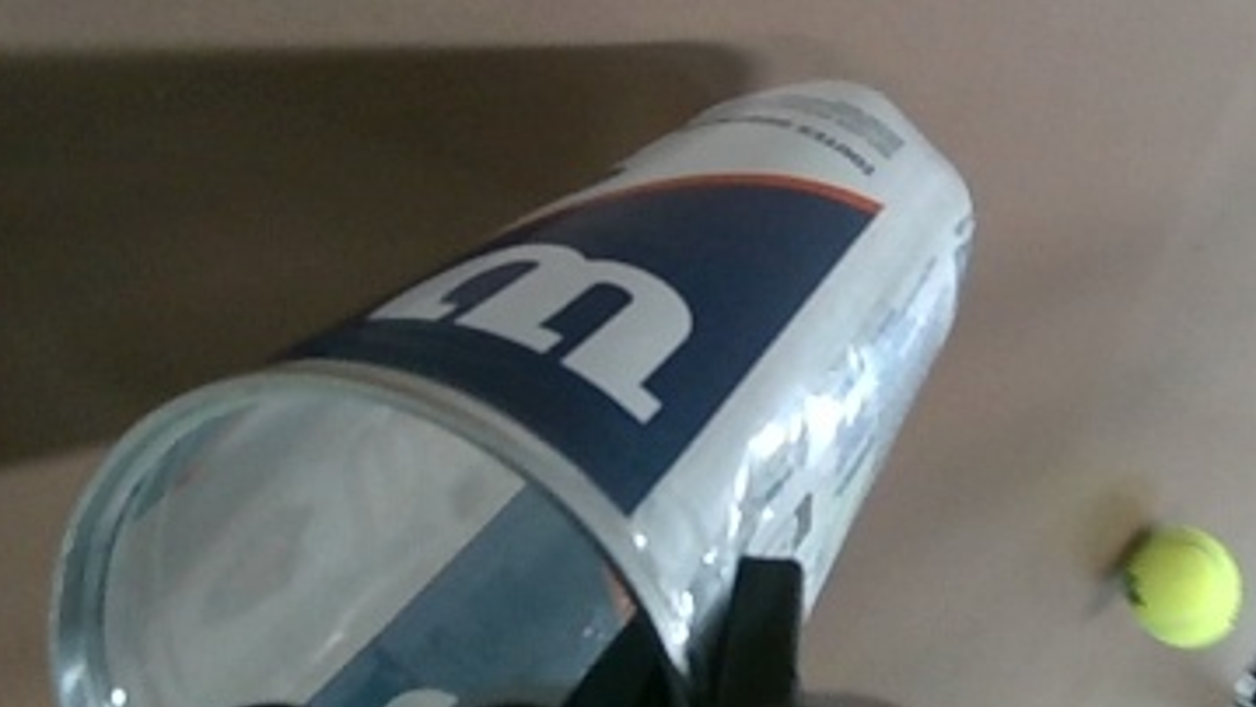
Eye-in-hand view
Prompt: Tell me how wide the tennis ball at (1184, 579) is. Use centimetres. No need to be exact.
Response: It measures about 7cm.

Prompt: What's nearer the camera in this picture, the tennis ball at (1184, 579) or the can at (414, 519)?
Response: The can, by the look of it.

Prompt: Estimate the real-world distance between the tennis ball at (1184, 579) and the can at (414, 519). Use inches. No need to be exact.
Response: Somewhere around 26in.

